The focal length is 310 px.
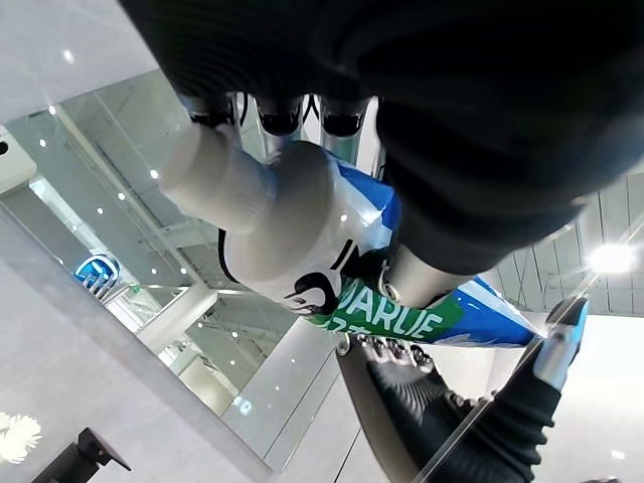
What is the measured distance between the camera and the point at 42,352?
0.42 metres

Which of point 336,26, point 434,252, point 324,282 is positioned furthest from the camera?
point 324,282

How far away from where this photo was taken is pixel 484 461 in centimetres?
17.2

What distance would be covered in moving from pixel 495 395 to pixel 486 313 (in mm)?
68

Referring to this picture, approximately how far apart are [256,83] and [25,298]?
53.1cm

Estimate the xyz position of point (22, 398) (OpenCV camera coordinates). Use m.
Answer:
(-0.400, 0.183, 0.405)

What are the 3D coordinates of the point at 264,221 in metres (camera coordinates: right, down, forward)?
(-0.020, -0.011, 0.096)

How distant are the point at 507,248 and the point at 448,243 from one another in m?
0.01

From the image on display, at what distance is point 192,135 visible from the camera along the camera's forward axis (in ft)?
0.24

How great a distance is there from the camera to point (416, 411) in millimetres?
155

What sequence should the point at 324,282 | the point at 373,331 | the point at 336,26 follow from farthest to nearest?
the point at 373,331
the point at 324,282
the point at 336,26

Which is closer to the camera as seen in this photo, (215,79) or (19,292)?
(215,79)

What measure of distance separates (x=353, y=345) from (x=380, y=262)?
0.06m

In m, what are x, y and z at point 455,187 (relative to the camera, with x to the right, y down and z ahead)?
(0.022, -0.012, 0.055)

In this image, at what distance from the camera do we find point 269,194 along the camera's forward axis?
93mm

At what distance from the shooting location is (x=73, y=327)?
0.45 m

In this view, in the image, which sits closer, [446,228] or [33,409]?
[446,228]

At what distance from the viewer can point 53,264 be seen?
43.7cm

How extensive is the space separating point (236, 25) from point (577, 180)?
0.192 feet

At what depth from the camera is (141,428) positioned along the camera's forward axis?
0.51 meters

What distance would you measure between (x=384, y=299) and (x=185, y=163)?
85 mm

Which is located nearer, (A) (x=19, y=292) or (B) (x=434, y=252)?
(B) (x=434, y=252)

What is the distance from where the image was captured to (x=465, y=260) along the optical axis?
0.07 metres
